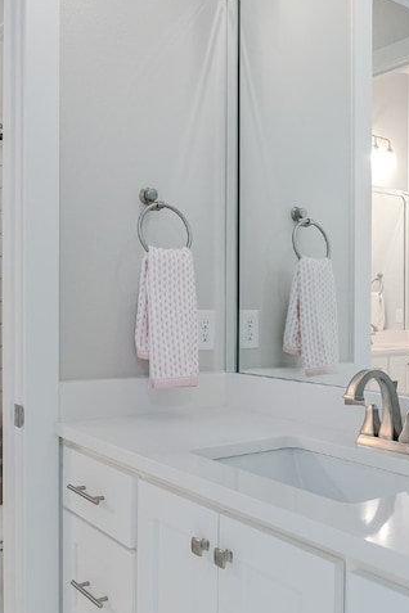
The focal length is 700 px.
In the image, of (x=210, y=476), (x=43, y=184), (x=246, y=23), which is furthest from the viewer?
(x=246, y=23)

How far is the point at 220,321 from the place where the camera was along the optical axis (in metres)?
1.96

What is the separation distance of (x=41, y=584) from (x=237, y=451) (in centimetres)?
58

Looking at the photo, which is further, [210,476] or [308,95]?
[308,95]

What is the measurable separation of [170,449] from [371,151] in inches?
30.6

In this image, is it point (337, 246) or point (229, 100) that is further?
point (229, 100)

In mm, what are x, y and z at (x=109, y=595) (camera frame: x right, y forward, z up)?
(-187, 1417, -569)

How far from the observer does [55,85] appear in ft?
5.26

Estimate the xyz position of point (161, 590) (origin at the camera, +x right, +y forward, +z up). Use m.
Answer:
(-0.08, 1.25, -0.49)

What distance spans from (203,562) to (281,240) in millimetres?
910

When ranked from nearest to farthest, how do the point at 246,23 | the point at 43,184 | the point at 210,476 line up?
the point at 210,476
the point at 43,184
the point at 246,23

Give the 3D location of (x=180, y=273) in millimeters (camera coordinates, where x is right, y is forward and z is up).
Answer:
(-61, 1790, 89)

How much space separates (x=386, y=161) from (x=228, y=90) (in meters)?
0.64

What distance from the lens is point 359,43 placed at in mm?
1558

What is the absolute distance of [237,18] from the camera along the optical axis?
6.32ft

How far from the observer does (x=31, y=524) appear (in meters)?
1.61

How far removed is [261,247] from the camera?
1.88 m

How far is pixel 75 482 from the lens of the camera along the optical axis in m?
1.57

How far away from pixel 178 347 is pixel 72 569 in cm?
56

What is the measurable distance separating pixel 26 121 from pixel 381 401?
0.99 m

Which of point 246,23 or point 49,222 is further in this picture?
point 246,23

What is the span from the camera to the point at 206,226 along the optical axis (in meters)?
1.92

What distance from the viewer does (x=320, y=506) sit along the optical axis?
97 centimetres
